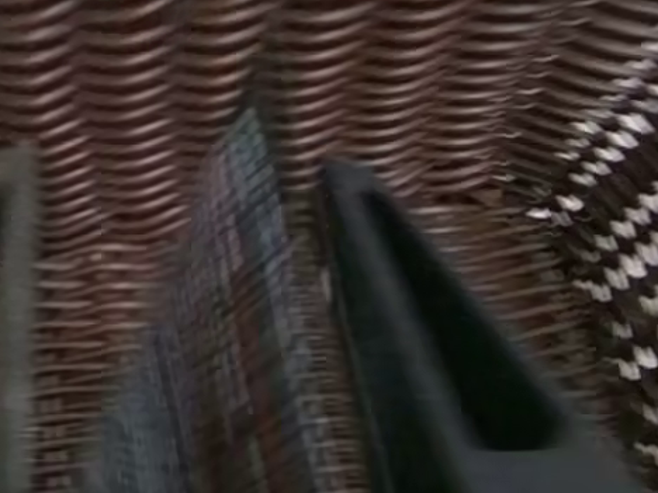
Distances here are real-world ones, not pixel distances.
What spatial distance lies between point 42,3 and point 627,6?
0.127 meters

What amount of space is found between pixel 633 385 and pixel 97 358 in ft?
0.430

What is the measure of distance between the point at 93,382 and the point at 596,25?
0.143 metres

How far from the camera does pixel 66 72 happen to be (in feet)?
0.600

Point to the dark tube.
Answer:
(241, 371)

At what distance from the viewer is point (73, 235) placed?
22.8 centimetres

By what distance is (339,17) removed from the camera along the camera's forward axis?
0.635 feet

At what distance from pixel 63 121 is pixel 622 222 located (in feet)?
0.462

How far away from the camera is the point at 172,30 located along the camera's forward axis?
0.599ft

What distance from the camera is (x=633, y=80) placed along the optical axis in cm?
23.2

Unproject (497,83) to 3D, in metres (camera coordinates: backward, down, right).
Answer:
(-0.229, -0.039, 0.038)

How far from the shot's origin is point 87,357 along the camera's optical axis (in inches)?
8.75

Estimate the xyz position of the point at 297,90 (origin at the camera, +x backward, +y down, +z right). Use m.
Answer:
(-0.210, -0.036, -0.008)

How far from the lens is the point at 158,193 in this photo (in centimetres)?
22.6

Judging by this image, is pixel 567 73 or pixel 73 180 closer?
pixel 73 180

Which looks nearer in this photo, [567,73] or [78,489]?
[78,489]

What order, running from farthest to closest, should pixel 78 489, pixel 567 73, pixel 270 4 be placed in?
1. pixel 567 73
2. pixel 78 489
3. pixel 270 4

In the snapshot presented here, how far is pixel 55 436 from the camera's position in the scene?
8.35 inches
